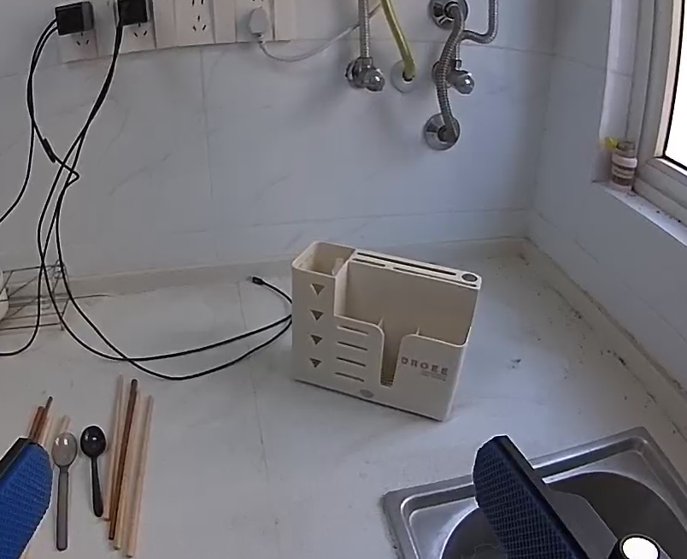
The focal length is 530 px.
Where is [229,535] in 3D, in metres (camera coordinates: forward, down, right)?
(0.471, 0.255, -0.107)

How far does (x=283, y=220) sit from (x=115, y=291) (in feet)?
1.03

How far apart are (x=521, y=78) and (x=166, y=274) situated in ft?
2.32

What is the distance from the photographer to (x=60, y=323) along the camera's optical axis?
0.76 m

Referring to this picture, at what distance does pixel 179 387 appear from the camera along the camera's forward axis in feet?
2.15

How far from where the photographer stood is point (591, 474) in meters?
0.56

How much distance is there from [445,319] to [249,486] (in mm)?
288

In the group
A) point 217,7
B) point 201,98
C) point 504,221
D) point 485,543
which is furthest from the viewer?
point 504,221

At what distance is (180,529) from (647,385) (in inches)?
26.08

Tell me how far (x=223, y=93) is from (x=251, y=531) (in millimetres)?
598

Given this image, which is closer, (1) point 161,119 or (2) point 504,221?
(1) point 161,119

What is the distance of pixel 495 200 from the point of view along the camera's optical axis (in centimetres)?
95.0

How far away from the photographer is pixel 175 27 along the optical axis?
663 millimetres

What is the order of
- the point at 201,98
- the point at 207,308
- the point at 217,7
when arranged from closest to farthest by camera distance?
the point at 217,7 < the point at 201,98 < the point at 207,308

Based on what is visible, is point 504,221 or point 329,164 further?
point 504,221

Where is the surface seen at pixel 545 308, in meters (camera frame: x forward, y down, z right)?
(0.858, 0.047, 0.349)

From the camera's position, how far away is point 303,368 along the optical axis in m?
0.66

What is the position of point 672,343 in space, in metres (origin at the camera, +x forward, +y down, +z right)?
(0.648, 0.085, 0.479)

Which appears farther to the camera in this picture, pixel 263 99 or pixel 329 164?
pixel 329 164

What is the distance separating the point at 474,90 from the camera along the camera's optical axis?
830 millimetres

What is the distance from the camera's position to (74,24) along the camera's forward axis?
0.56 metres

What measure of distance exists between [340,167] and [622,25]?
1.740 feet

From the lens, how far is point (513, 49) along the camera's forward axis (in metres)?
0.81
